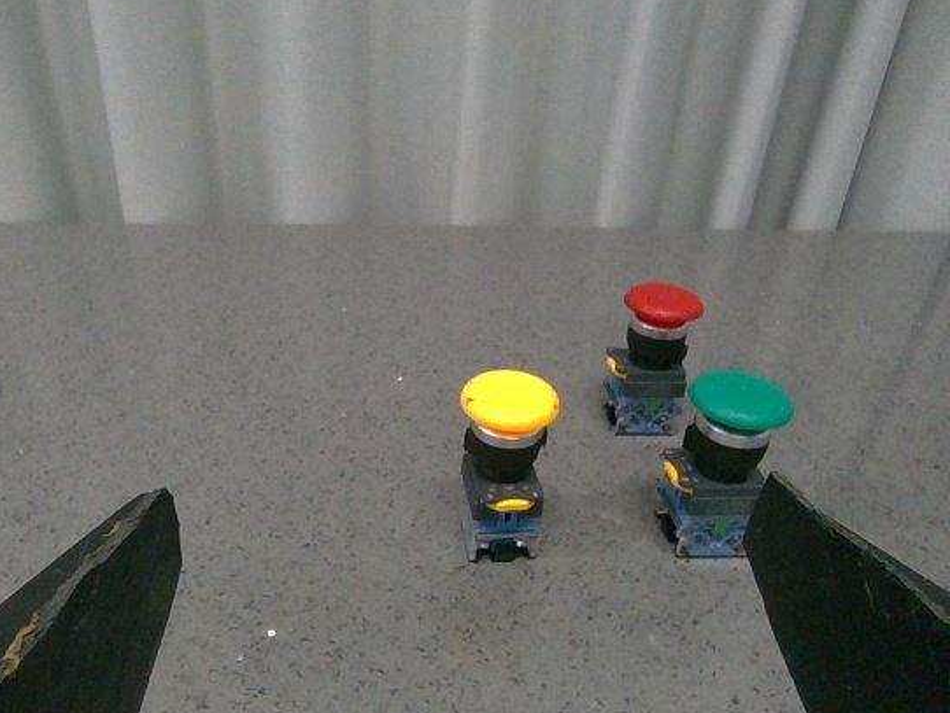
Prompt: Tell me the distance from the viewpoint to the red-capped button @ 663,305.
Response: 13.7in

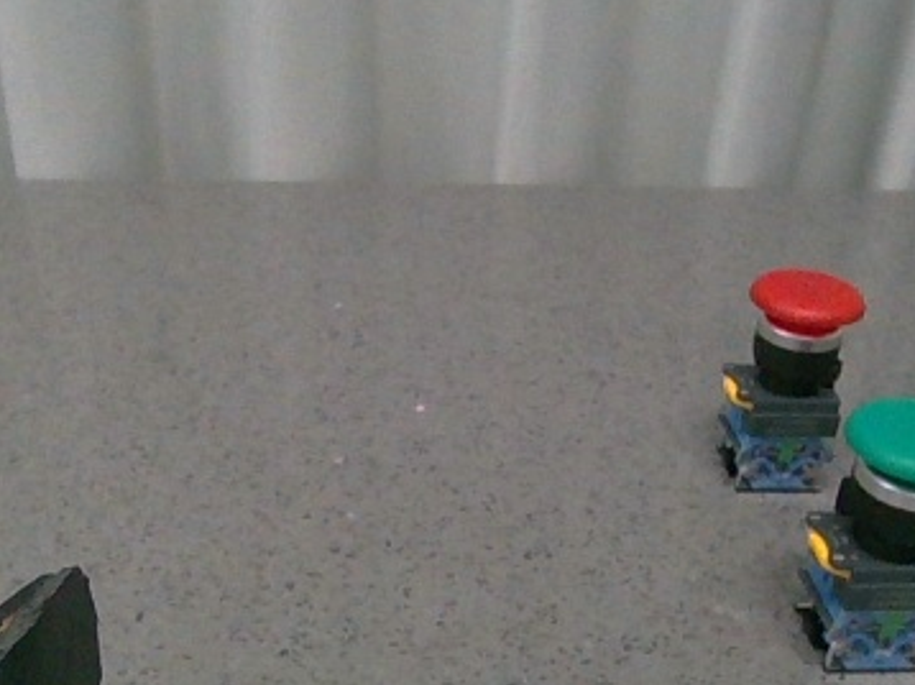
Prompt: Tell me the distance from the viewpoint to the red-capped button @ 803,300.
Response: 13.6in

